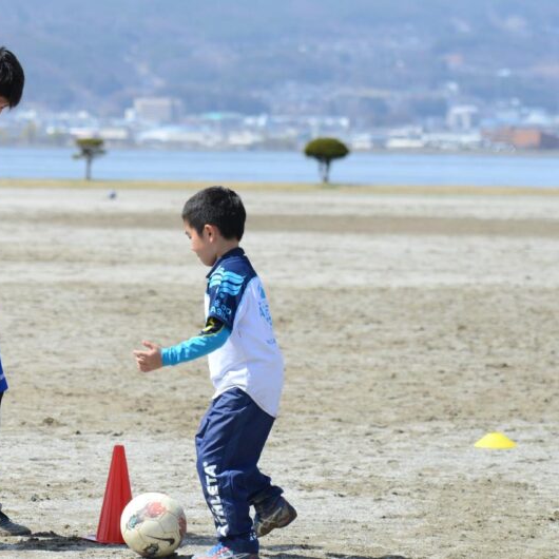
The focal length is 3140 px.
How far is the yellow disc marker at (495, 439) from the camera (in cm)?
1793.7
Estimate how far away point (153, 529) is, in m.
12.281
